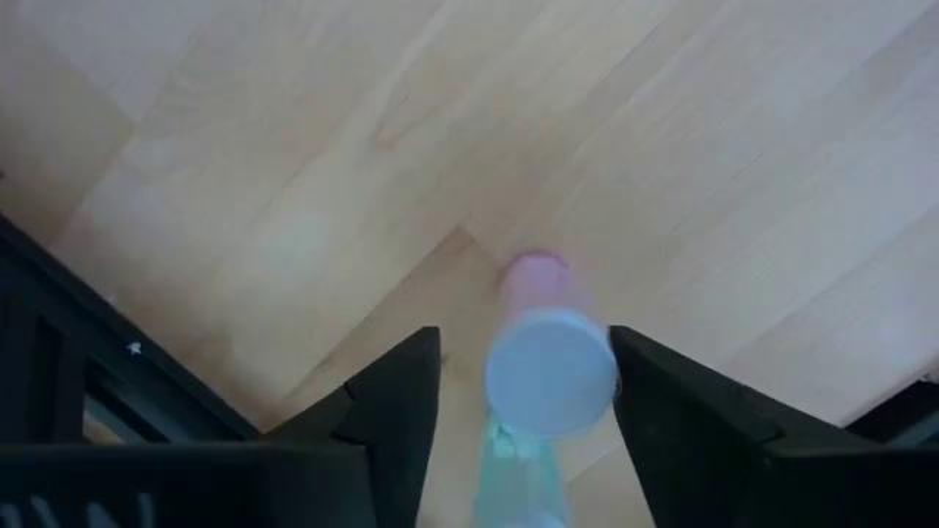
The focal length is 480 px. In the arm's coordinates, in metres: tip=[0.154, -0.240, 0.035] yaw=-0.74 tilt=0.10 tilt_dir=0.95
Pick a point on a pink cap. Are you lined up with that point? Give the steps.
Pink cap: at (546, 352)
Spot straight below the gripper: (517, 351)
Gap right in the picture ~ 0.003 m
Gap up in the picture ~ 0.008 m
Picture right, in the arm's axes = (cos(yaw), sin(yaw)) = (cos(-0.74), sin(-0.74)) = (0.738, -0.674)
Picture up, in the arm's axes = (-sin(yaw), cos(yaw)) = (0.674, 0.738)
Move = gap right * picture right + gap up * picture up = 0.003 * (0.738, -0.674) + 0.008 * (0.674, 0.738) = (0.008, 0.004) m
Target = tip + move = (0.154, -0.240) + (0.008, 0.004) = (0.162, -0.236) m
Distance to move = sqrt(0.008**2 + 0.004**2) = 0.009 m
Lined up (within 0.02 m)? 0.009 < 0.02, so yes
